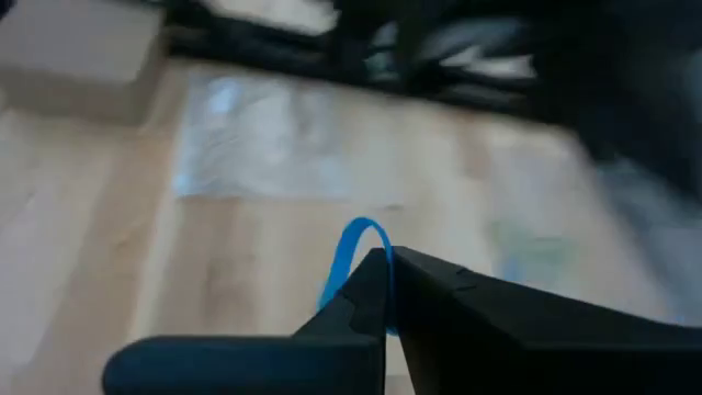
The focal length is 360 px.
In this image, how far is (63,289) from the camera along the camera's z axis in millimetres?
238

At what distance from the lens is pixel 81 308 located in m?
0.235

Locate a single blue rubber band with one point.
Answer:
[351,255]

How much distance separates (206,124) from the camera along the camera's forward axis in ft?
1.138

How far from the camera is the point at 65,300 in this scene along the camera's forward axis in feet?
0.771

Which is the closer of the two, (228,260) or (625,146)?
(625,146)

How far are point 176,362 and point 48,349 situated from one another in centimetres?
26.2

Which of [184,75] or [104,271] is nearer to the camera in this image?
[104,271]

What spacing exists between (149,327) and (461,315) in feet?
0.810

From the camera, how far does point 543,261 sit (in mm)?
379

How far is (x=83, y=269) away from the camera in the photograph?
0.814 ft

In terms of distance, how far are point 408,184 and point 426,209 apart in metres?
0.032

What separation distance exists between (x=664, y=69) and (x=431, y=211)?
262mm

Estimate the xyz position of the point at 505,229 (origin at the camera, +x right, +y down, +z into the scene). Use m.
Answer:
(0.166, 0.033, 0.388)

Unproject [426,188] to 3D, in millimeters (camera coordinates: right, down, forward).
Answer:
(79, -12, 387)

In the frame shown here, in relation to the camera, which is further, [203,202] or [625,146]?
[203,202]

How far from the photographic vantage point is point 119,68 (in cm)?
29.1

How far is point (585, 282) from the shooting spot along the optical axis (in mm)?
381
